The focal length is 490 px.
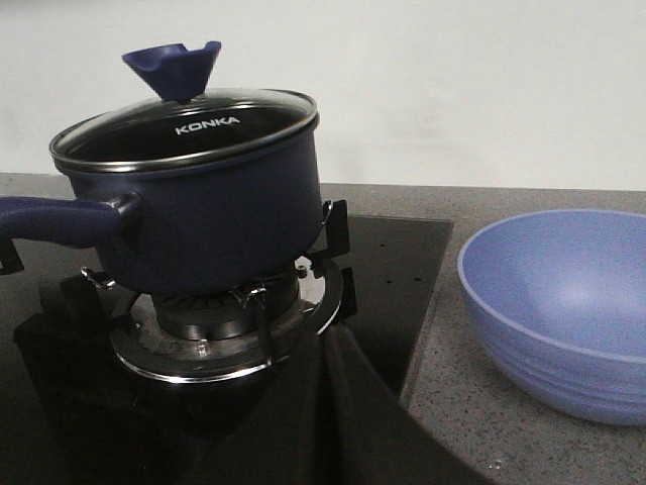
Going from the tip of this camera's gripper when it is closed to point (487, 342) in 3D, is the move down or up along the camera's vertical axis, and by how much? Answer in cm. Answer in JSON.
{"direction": "down", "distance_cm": 2.7}

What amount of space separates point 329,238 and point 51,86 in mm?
546

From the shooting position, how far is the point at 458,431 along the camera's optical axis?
271mm

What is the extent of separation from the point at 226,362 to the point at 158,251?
0.090 metres

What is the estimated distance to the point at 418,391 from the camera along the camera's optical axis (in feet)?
0.987

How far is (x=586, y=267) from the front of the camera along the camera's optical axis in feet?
1.082

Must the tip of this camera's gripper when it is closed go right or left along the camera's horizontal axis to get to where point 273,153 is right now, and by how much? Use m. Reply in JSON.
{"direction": "left", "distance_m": 0.031}

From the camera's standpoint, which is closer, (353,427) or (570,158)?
(353,427)

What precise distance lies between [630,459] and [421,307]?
155mm

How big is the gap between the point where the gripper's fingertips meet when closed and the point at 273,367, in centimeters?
21.1

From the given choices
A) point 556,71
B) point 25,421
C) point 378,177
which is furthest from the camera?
point 378,177

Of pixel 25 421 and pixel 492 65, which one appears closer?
pixel 25 421

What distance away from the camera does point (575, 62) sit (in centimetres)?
48.9

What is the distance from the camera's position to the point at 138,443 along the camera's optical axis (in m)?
0.282

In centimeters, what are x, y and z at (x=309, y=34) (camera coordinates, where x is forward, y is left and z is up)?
(56.4, 2.0, 22.4)

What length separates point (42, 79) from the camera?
2.359 feet

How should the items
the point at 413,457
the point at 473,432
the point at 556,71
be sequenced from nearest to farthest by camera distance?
the point at 413,457
the point at 473,432
the point at 556,71

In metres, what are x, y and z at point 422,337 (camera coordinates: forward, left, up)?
(0.346, -0.067, -0.074)

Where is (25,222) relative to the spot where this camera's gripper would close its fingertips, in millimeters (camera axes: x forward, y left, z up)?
(97, 130, 36)

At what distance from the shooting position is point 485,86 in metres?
0.526

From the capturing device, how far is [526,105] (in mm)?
521

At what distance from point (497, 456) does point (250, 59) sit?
50.5 cm

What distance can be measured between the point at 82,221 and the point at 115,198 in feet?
0.090

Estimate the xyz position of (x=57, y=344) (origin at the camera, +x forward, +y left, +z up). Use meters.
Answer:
(0.383, 0.207, -0.086)

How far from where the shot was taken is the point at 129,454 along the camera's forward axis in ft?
0.904

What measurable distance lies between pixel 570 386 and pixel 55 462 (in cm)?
27.3

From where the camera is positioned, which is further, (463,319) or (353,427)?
(463,319)
